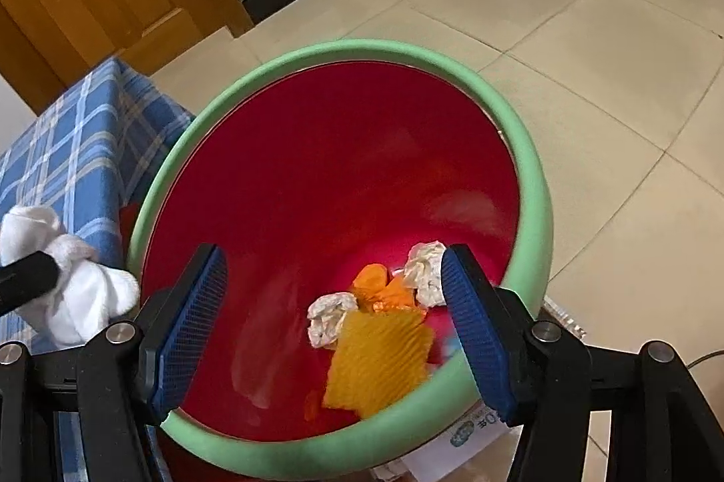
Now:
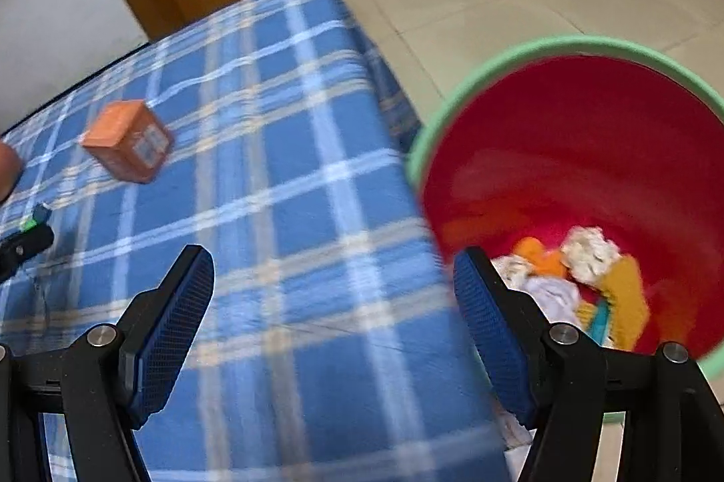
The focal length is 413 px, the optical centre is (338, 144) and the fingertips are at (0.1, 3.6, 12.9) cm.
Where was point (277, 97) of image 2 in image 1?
[52, 187]
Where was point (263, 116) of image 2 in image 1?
[42, 206]
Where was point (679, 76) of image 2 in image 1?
[417, 61]
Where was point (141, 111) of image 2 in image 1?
out of view
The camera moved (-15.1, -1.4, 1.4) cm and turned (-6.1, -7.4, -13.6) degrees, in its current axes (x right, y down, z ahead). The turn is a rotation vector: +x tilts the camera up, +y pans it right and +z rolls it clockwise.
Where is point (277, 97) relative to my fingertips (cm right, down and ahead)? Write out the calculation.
Same point in image 1: (52, 187)
Lens distortion: too large to triangulate
Depth ≈ 28.9 cm
Right of the camera = (x - centre x) · depth / focal length = (277 - 338) · 28.9 / 413 = -4.3 cm
Down from the camera = (y - centre y) · depth / focal length = (97 - 144) · 28.9 / 413 = -3.3 cm
Offset = (right, down, depth) - fingertips = (-4.3, -3.3, 28.9) - (0.1, 3.6, 12.9) = (-4.4, -6.9, 16.0) cm
If I closed now, would that point be between the fingertips? no
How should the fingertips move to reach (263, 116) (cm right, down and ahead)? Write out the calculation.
Same point in image 1: (42, 206)
Lens distortion: too large to triangulate
Depth ≈ 28.2 cm
Right of the camera = (x - centre x) · depth / focal length = (263 - 338) · 28.2 / 413 = -5.1 cm
Down from the camera = (y - centre y) · depth / focal length = (116 - 144) · 28.2 / 413 = -1.9 cm
Offset = (right, down, depth) - fingertips = (-5.1, -1.9, 28.2) - (0.1, 3.6, 12.9) = (-5.2, -5.5, 15.3) cm
If I closed now, would that point be between the fingertips? no
